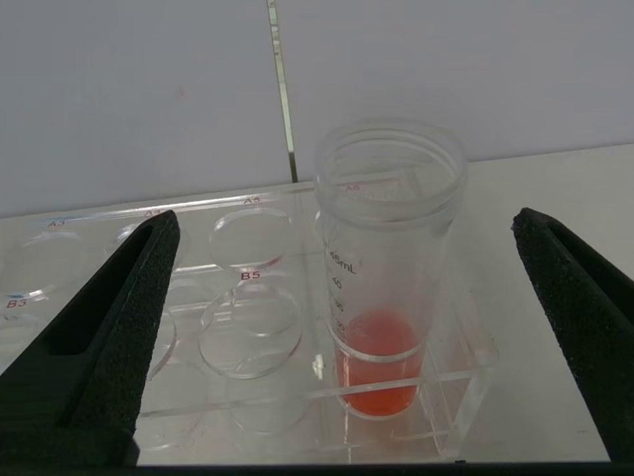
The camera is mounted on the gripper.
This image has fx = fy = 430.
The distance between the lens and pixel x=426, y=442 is 17.3 cm.
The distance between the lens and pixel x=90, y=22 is 20.9 cm.
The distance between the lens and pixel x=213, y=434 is 17.8 cm.
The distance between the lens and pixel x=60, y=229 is 27.8 cm.
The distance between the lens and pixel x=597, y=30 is 23.5 cm.
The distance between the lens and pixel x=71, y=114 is 24.3 cm.
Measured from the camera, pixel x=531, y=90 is 26.0 cm away.
